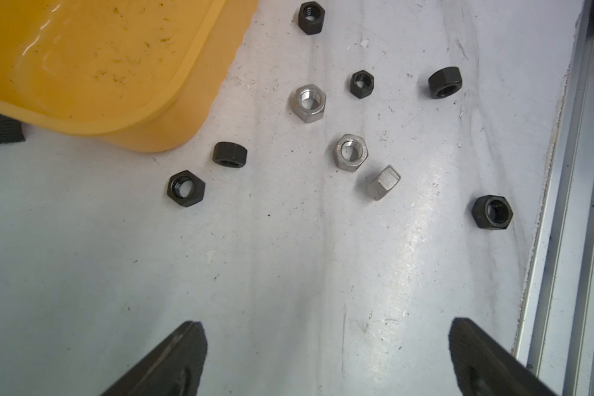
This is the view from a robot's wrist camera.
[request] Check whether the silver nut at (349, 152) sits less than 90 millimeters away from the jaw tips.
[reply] No.
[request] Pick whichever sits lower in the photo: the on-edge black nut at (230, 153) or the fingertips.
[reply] The fingertips.
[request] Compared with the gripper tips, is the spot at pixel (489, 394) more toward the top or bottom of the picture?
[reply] Bottom.
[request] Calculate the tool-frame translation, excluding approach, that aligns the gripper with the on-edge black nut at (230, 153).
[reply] 57 millimeters to the left; 24 millimeters up.
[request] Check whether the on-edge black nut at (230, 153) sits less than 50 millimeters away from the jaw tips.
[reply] No.
